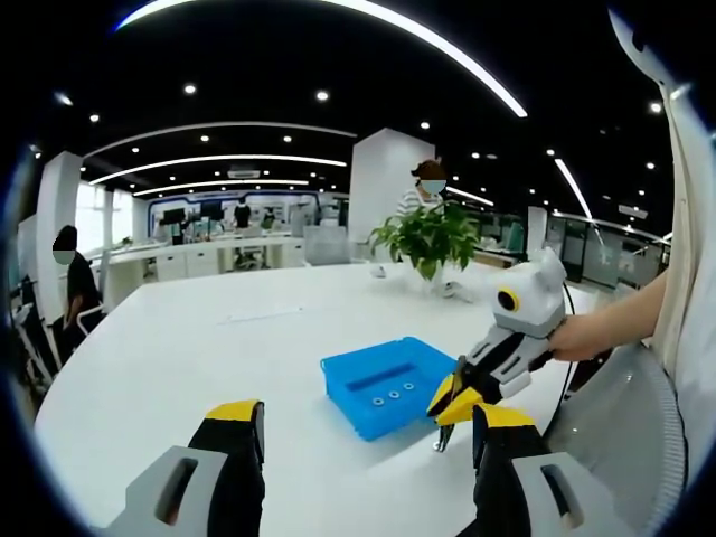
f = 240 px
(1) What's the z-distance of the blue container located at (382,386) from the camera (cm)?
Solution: 33.0 cm
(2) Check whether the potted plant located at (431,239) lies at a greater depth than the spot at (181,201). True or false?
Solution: false
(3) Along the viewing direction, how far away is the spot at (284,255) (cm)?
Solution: 256.5 cm
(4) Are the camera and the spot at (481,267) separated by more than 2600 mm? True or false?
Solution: false
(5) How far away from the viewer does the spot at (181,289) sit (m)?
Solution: 0.694 m
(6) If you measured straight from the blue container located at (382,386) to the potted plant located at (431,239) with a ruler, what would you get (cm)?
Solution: 50.5 cm
